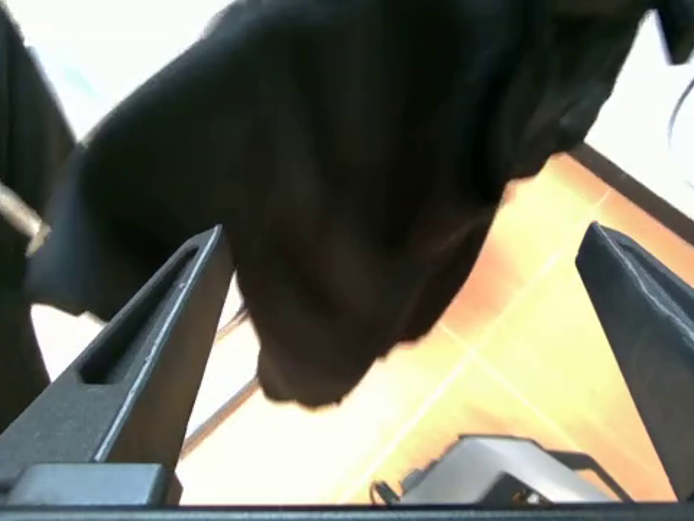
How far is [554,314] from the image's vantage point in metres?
1.376

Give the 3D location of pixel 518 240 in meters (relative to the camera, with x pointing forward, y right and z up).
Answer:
(1.493, 0.554, 0.063)

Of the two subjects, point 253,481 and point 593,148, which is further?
point 593,148

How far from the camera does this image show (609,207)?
5.108ft

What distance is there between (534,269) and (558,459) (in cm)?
62.5

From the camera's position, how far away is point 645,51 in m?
1.323

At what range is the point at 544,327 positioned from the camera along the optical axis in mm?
1357

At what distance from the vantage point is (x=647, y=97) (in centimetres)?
139.3

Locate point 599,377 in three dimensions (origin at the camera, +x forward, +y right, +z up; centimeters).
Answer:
(129.2, 71.7, -33.1)

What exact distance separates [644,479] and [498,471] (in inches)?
20.82

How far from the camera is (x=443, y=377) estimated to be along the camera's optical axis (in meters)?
1.288

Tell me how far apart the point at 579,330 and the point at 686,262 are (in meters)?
0.471

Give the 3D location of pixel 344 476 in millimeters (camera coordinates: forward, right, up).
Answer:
(1166, -5, -537)

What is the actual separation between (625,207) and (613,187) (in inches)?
4.53

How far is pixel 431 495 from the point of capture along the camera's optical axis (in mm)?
914

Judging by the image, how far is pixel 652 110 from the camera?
1.399 meters

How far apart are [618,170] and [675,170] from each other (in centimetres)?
20.3

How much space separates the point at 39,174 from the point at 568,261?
4.603ft

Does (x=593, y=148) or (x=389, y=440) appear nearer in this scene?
(x=389, y=440)

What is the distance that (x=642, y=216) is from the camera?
1.538 m
